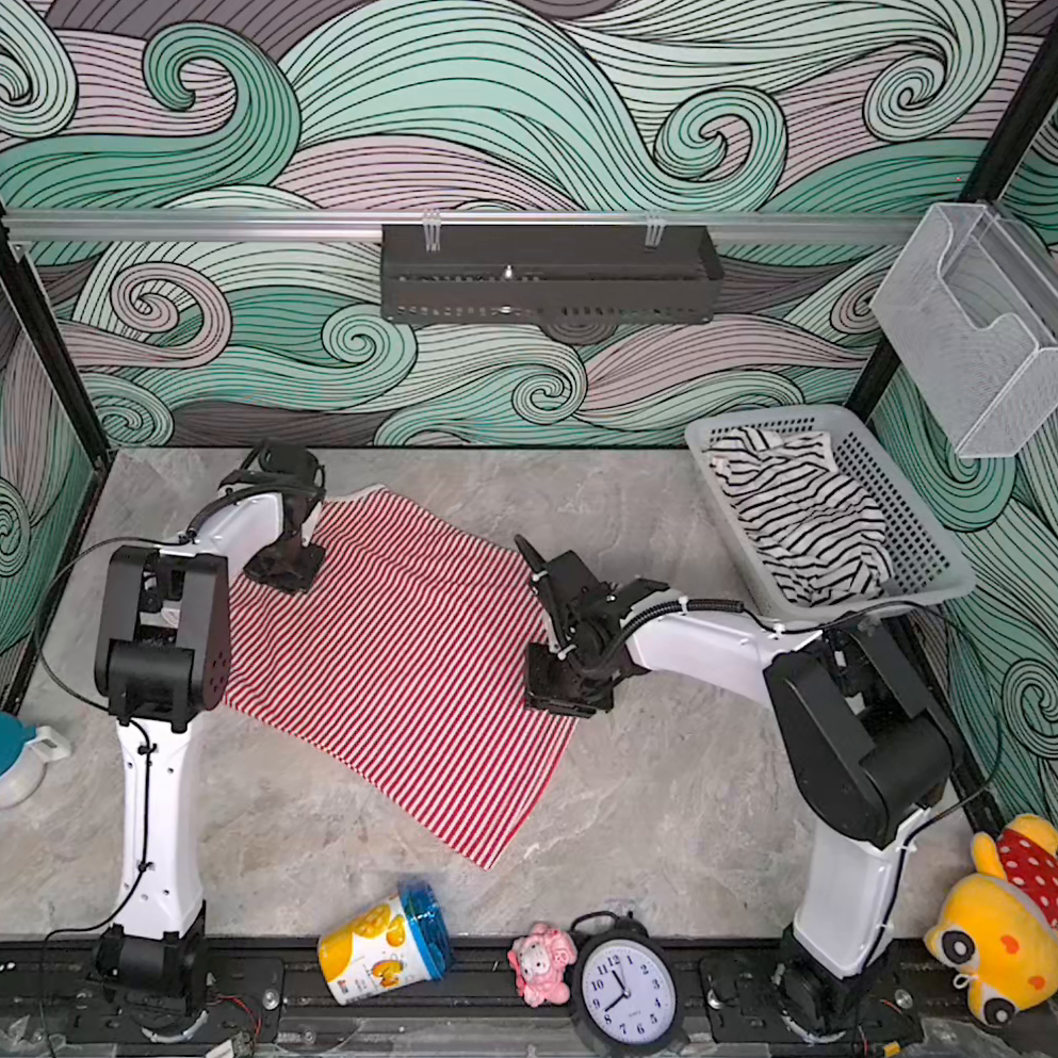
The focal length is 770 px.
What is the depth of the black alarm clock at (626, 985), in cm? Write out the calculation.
Edge pixels: (572, 995), (680, 975)
True span ≈ 10.5 cm
Apparent span = √((680 − 572)² + (995 − 975)²) = 110 px
Depth = focal length × true span / apparent span = 770 × 10.5 / 110 = 73.5 cm
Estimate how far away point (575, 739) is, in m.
0.923
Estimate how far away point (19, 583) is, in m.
1.053
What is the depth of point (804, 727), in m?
0.508
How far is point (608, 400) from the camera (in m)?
1.207
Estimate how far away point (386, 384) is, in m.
1.184
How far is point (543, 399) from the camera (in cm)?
121.0
